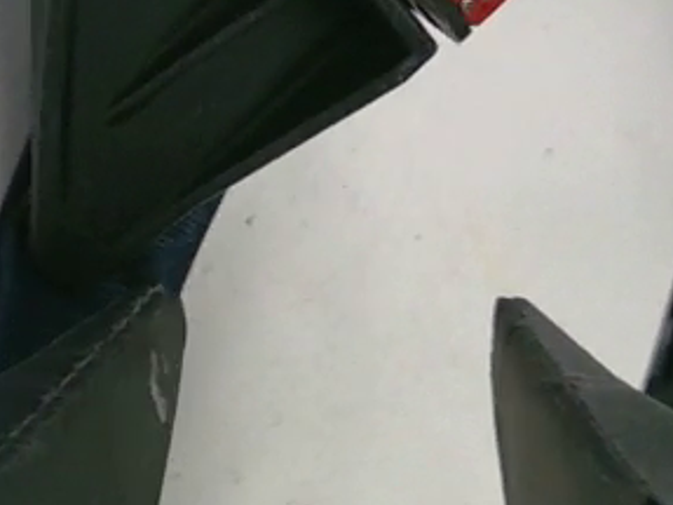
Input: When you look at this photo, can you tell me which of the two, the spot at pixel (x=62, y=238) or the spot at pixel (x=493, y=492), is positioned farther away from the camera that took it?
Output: spot at pixel (x=493, y=492)
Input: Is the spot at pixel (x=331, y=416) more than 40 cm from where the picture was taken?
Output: No.
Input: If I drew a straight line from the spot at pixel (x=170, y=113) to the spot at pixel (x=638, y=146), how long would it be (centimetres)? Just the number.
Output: 25.1
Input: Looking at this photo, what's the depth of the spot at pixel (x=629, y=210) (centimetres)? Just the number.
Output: 37.0
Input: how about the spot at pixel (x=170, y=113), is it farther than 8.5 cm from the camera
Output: Yes.
